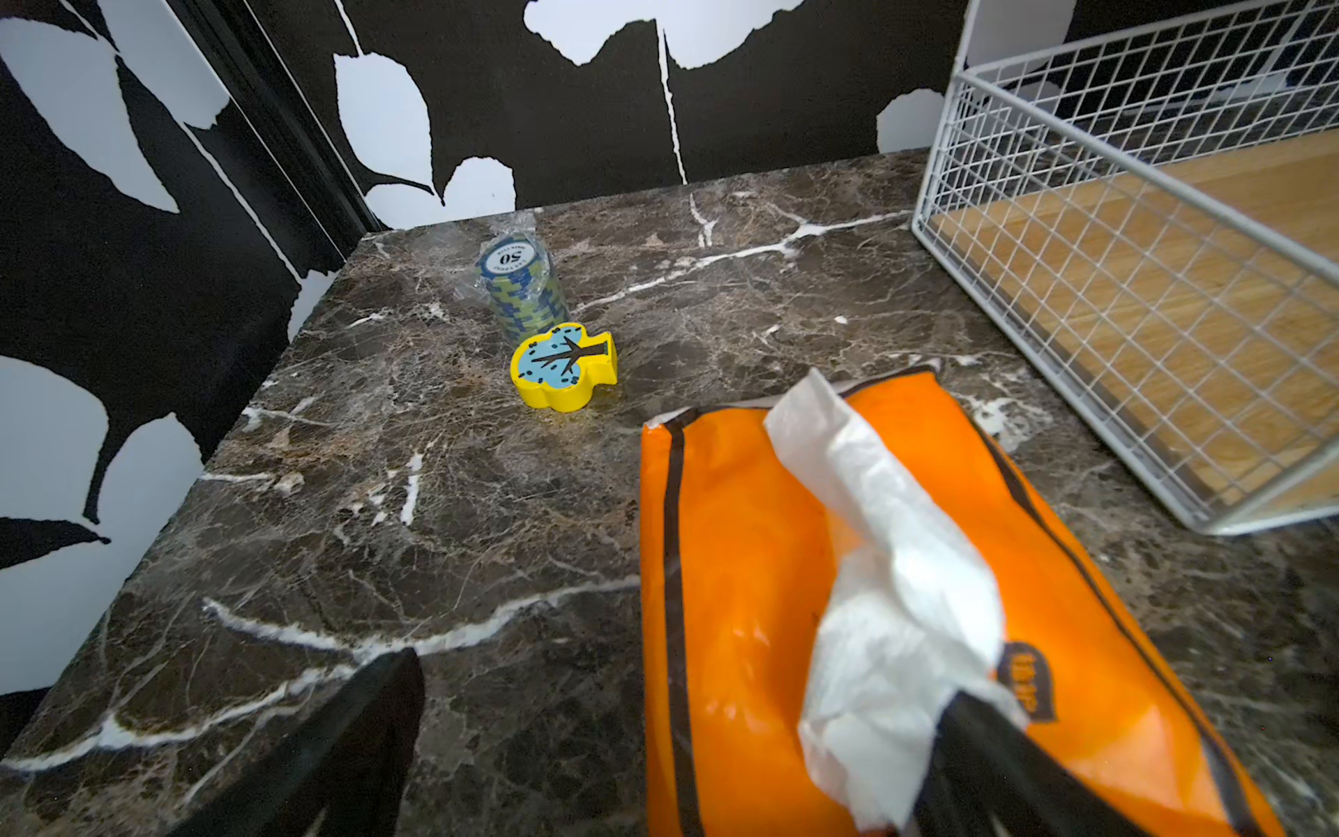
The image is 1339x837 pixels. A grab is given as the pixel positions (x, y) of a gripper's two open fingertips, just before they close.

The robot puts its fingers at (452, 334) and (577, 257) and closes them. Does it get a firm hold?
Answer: Yes

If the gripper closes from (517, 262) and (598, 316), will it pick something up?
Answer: Yes

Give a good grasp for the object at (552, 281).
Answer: [[479, 338], [577, 282]]

